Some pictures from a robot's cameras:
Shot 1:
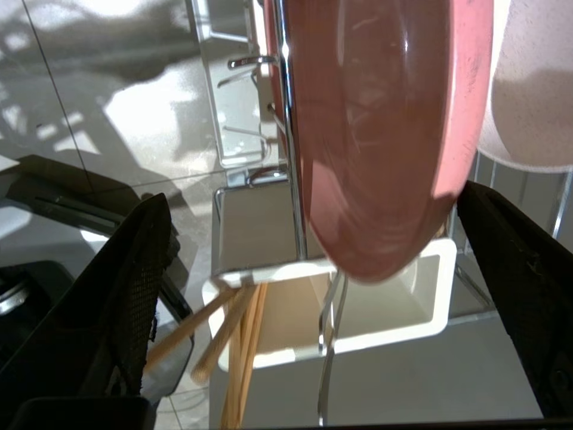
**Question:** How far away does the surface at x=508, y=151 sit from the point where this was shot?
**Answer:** 22 cm.

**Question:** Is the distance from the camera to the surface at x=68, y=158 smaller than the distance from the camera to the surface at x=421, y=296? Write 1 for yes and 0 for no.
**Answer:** 0

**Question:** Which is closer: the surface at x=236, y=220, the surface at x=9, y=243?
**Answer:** The surface at x=236, y=220.

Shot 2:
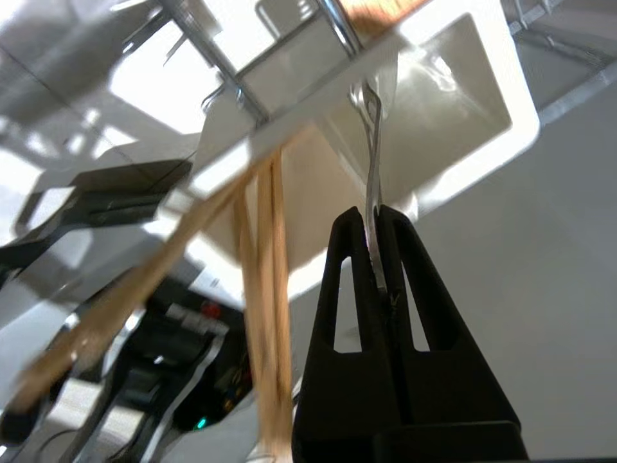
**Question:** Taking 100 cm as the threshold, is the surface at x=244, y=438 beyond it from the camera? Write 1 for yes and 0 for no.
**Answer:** 0

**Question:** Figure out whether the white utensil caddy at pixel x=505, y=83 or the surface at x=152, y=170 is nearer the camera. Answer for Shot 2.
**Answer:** The white utensil caddy at pixel x=505, y=83.

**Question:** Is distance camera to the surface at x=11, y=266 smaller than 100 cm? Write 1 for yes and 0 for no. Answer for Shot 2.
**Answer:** 1

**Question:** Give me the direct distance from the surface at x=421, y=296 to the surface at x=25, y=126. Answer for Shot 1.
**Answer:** 74 cm.

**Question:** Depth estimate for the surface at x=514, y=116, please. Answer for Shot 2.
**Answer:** 18 cm.

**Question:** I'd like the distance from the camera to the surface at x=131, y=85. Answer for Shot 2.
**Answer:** 69 cm.

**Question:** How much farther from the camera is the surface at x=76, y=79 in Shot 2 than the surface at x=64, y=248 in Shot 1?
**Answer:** 13 cm.

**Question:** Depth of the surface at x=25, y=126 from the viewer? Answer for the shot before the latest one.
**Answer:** 70 cm.

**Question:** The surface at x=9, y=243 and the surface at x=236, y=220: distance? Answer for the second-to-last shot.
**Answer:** 42 cm.

